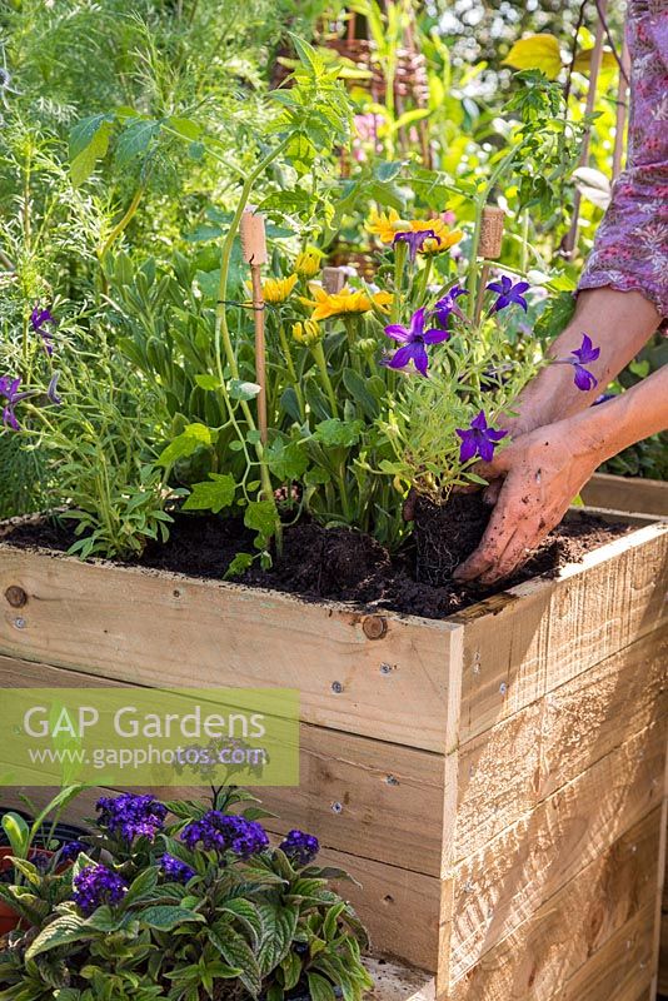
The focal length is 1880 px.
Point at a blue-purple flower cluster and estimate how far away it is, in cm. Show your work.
Position in the image: (225, 835)
Edge pixels: (183, 830), (268, 840)
Apparent span = sqrt((268 - 183)^2 + (840 - 830)^2) = 86 px
True span ≈ 7.7 cm
Distance = focal length * true span / apparent span = 1880 * 7.7 / 86 = 168.3 cm
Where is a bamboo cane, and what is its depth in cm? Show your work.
Position in the image: (254, 263)
Edge pixels: (249, 208), (264, 443)
Apparent span = sqrt((264 - 249)^2 + (443 - 208)^2) = 235 px
True span ≈ 23.3 cm
Distance = focal length * true span / apparent span = 1880 * 23.3 / 235 = 186.4 cm
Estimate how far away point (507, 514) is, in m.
1.866
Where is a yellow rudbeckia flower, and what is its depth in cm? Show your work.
Position in the image: (343, 302)
Edge pixels: (304, 304), (390, 299)
Apparent span = sqrt((390 - 304)^2 + (304 - 299)^2) = 86 px
True span ≈ 8.8 cm
Distance = focal length * true span / apparent span = 1880 * 8.8 / 86 = 192.4 cm
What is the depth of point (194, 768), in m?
1.887
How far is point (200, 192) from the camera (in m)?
2.462
